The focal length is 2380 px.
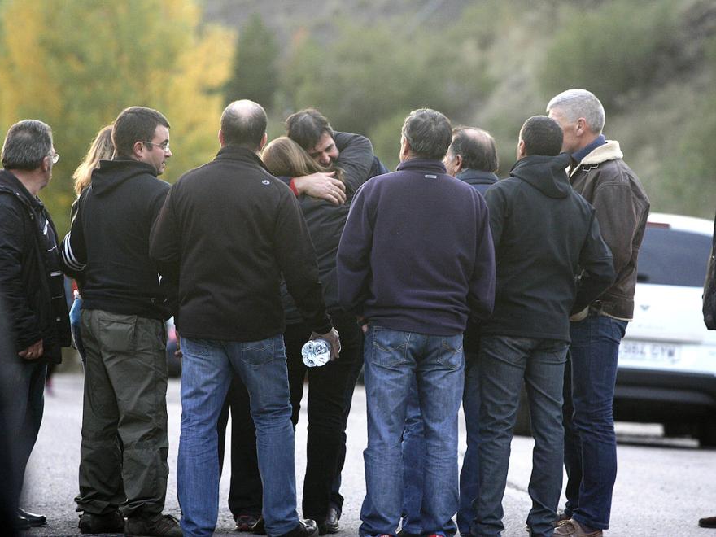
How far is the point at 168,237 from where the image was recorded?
10930mm

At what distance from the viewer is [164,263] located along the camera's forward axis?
11.0 m

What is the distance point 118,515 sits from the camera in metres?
11.8

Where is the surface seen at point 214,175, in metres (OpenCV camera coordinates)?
(-0.66, -0.43, 10.89)

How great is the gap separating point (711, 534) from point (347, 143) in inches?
113

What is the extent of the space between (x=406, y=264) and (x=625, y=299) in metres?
1.68

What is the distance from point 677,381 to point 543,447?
8.68 m

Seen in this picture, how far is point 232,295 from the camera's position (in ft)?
35.4

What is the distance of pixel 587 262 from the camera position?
11.5 metres

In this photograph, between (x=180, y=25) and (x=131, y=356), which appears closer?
(x=131, y=356)

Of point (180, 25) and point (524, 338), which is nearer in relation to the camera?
point (524, 338)

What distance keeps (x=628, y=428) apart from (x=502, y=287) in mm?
18047

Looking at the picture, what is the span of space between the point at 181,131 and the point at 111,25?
123 inches

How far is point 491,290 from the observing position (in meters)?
11.0

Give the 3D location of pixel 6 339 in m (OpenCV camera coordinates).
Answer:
(-0.69, 0.14, 4.70)

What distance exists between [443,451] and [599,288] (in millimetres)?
1236

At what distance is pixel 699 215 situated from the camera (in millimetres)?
55281

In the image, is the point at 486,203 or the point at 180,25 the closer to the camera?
the point at 486,203

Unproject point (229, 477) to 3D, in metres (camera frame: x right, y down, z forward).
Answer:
(-0.88, 1.42, 16.20)

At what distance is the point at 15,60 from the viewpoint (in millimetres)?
56844

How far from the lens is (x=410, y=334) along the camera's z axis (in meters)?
10.8
